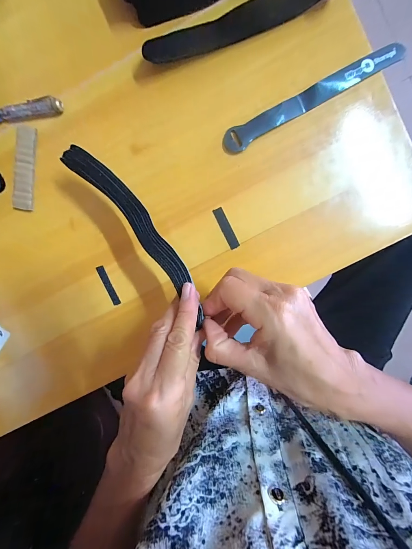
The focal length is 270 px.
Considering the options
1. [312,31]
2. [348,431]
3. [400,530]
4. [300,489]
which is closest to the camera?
[400,530]

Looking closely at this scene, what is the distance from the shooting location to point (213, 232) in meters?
0.292

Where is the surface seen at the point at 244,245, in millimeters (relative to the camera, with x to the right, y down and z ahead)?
(43, -32, 293)

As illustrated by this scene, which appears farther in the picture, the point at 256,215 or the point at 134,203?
the point at 256,215

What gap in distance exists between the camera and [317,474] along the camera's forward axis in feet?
0.664

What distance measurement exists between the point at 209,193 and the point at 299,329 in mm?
178

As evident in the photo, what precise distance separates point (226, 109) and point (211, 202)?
96 mm

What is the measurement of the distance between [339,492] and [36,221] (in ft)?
1.222

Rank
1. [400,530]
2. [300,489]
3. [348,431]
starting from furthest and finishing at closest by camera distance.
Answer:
[348,431], [300,489], [400,530]

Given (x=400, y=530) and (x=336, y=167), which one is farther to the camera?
(x=336, y=167)

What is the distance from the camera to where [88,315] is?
1.006 feet

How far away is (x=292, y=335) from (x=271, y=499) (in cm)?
13.0

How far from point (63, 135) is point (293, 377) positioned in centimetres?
32.0

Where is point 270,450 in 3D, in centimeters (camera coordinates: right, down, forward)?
(5.7, 15.5, 23.4)

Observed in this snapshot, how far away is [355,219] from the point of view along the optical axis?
28.6cm

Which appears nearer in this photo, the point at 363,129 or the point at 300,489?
the point at 300,489

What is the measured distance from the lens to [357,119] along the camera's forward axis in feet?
0.890

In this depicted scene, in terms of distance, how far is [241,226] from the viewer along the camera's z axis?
29.2 cm

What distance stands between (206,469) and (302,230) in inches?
9.66

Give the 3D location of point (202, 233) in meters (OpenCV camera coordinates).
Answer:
(-0.004, -0.045, 0.292)

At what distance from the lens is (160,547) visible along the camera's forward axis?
0.177 meters

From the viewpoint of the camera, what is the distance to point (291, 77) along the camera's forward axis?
27.4 cm

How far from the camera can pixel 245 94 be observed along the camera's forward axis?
0.276 metres
